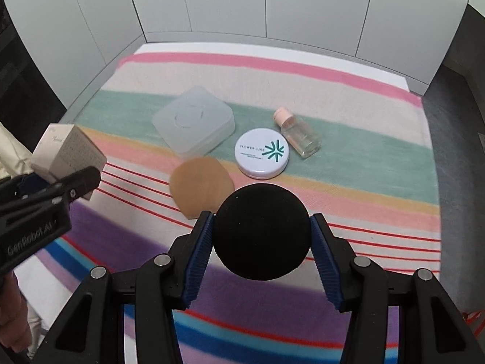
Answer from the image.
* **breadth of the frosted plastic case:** 0.080 m
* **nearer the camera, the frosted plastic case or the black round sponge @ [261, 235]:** the black round sponge
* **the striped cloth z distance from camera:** 0.149 m
